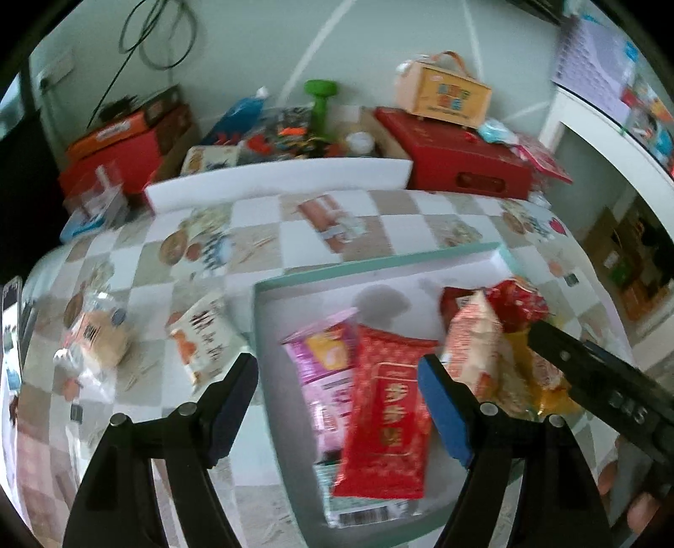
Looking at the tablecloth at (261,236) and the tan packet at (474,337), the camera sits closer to the tan packet.
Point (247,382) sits 96 millimeters from the camera.
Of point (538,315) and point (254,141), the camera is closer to point (538,315).
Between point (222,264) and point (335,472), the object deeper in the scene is point (222,264).
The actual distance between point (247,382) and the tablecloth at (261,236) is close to 211 millimeters.
